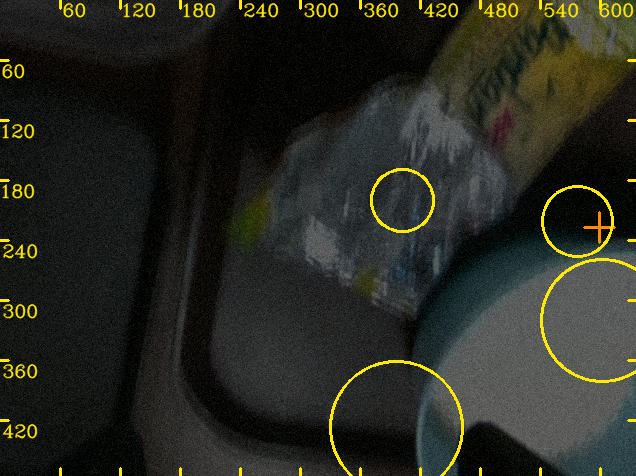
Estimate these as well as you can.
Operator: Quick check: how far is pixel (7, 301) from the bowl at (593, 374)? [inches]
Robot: approximately 9.3 in
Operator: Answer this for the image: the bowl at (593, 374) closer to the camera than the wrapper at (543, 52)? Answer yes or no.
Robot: no
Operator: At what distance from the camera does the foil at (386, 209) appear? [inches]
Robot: approximately 7.3 in
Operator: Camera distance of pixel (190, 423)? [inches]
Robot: approximately 8.7 in
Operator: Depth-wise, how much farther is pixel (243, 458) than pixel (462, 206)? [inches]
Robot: approximately 1.2 in
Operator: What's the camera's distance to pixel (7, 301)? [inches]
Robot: approximately 7.6 in
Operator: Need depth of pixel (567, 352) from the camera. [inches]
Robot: approximately 9.0 in
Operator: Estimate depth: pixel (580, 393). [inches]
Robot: approximately 9.0 in
